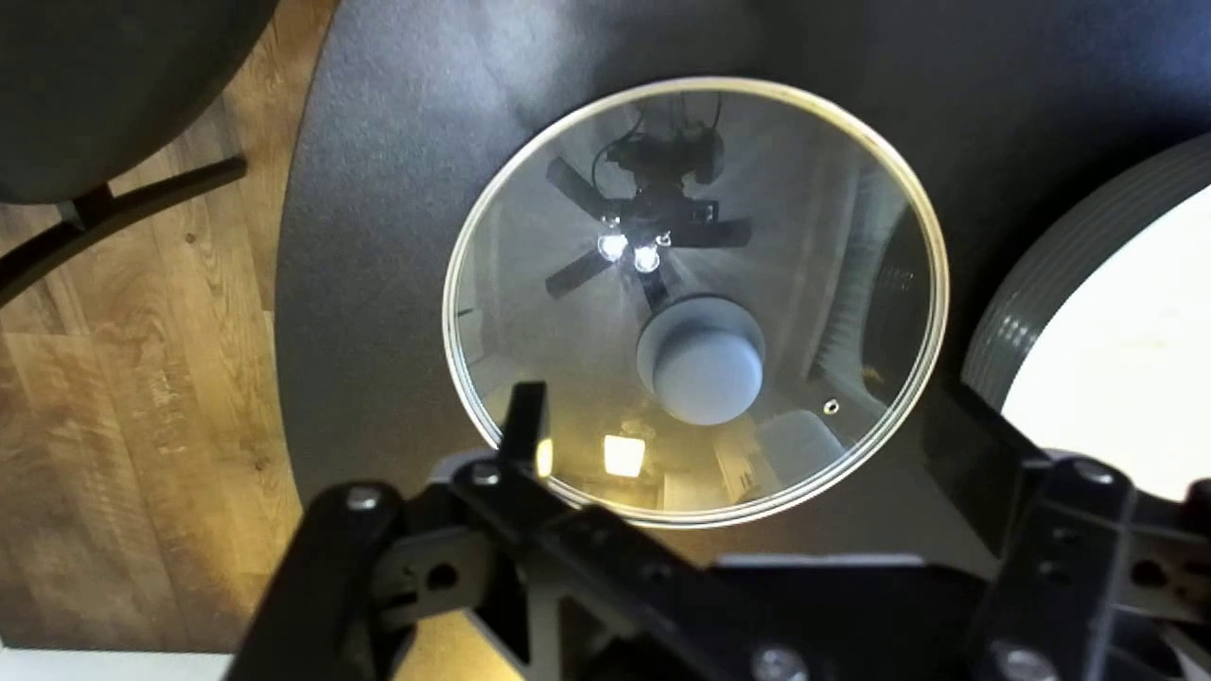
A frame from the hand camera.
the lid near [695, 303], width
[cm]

about 26.3 cm

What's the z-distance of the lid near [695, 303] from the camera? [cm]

about 34.3 cm

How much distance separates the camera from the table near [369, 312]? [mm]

about 369 mm

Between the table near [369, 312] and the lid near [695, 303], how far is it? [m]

about 0.172 m

